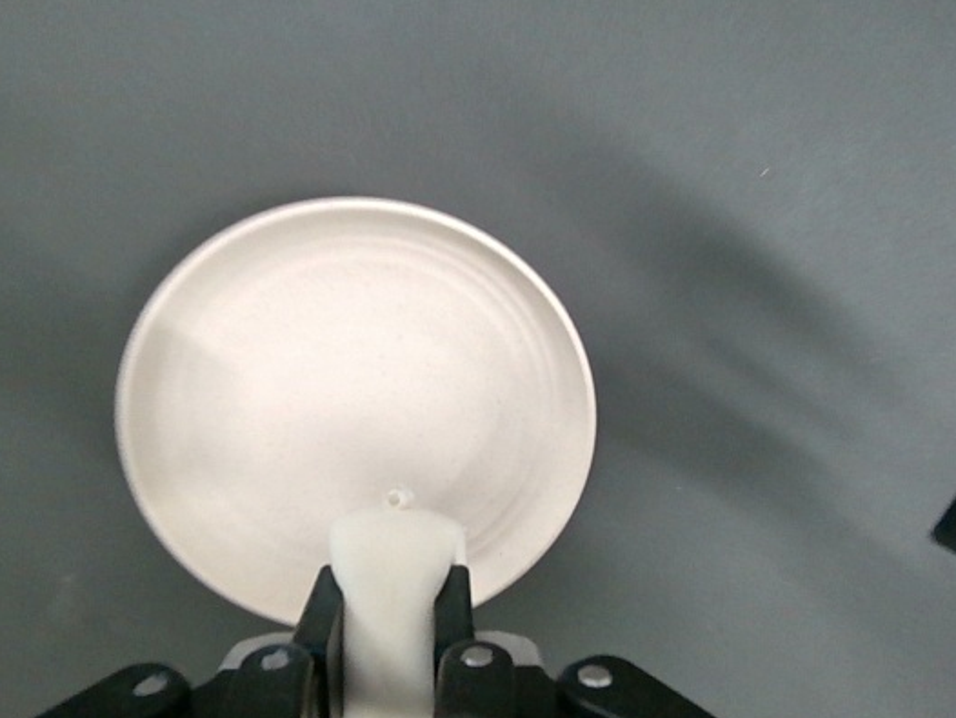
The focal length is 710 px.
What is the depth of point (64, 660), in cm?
36.1
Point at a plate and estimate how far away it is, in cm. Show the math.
Pixel: (353, 391)
Edges: (117, 432), (591, 379)
Size in the image = sqrt((591 - 117)^2 + (432 - 379)^2) = 477 px
True size: about 19.8 cm
Distance from the camera = focal length * true size / size in the image = 710 * 19.8 / 477 = 29.5 cm
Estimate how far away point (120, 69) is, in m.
0.273
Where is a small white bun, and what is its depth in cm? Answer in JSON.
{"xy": [393, 582], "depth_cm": 14.6}
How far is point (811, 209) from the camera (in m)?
0.304
